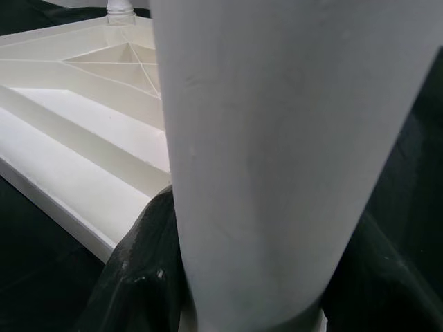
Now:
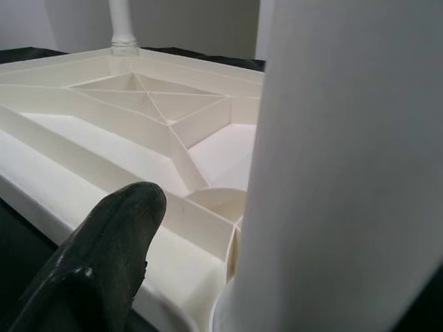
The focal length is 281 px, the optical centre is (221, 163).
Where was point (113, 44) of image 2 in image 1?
[108, 12]
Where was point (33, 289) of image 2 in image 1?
on the gripper
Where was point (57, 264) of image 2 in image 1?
on the gripper
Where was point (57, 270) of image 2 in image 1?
on the gripper
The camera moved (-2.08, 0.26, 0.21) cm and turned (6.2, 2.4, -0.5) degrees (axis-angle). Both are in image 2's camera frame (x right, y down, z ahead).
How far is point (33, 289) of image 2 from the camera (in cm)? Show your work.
Match in image 1: it moves with the camera, so can't triangulate
Depth ≈ 5.5 cm
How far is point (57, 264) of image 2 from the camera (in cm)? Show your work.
Match in image 1: it moves with the camera, so can't triangulate
Depth ≈ 5.8 cm
